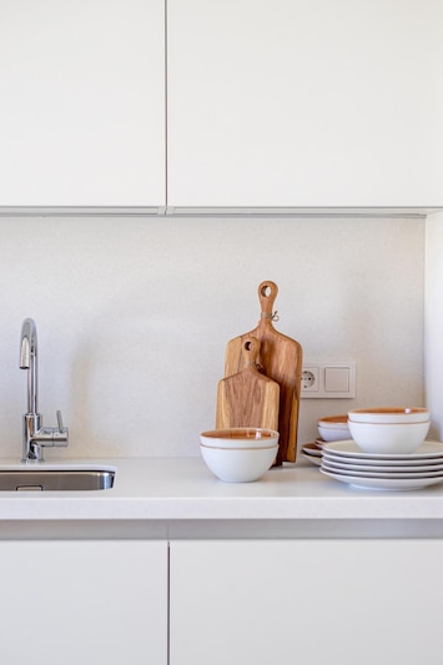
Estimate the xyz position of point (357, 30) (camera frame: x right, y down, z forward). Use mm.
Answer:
(293, -651, 2120)

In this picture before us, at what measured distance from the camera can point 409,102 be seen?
2133 mm

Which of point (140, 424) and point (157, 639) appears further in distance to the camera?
point (140, 424)

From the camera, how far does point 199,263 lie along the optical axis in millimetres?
2453

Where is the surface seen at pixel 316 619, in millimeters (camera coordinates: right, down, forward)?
(186, 562, 1904)

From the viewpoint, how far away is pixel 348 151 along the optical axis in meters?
2.13

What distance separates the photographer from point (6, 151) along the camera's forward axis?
211cm

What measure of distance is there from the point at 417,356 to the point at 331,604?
2.62ft

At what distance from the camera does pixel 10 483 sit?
2.33 m

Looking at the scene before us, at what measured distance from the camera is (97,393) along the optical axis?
96.6 inches

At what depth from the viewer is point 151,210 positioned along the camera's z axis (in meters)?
2.21

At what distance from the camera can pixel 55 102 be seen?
6.90 ft

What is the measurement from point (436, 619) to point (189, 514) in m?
0.53

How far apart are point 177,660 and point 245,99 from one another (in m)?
1.17

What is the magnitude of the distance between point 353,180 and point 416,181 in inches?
5.4

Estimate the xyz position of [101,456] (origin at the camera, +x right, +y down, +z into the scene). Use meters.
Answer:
(-0.30, 0.31, 2.45)

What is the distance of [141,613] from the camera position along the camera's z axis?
1.89 metres

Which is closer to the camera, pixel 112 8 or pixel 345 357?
pixel 112 8

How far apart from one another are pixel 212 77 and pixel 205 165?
0.19 metres

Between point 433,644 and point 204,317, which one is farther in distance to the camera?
point 204,317

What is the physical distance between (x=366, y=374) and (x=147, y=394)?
0.55 m
